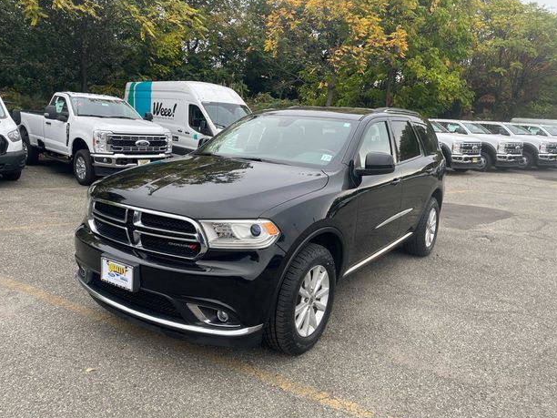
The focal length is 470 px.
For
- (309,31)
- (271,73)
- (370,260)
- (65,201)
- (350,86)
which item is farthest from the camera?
(271,73)

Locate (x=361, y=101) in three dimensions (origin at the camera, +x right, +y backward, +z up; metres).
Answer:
(3.97, -22.41, 5.11)

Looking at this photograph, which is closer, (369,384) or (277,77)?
(369,384)

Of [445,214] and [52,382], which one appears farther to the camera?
[445,214]

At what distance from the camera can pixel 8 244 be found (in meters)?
5.34

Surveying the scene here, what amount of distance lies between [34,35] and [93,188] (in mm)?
15232

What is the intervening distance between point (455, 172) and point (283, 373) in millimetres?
15719

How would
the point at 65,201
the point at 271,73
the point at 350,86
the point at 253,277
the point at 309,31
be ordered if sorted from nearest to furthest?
the point at 253,277 → the point at 65,201 → the point at 309,31 → the point at 350,86 → the point at 271,73

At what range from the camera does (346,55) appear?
16072mm

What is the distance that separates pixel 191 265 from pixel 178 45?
20263 mm

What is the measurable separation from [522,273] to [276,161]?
10.9 ft

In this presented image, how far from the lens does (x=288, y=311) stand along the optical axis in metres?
2.98

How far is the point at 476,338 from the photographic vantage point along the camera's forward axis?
3646 millimetres

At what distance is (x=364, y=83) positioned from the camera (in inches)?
862

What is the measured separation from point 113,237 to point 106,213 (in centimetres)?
18

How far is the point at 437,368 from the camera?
3177 mm

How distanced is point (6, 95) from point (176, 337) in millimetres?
18528

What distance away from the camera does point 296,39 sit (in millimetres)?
16954

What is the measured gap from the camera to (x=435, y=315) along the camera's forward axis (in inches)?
159

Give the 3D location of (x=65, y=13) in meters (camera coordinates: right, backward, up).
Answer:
(-6.47, -14.29, 5.96)

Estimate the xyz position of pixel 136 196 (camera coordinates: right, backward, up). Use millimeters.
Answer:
(-937, -3092, 84)

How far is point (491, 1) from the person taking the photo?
26.6 metres
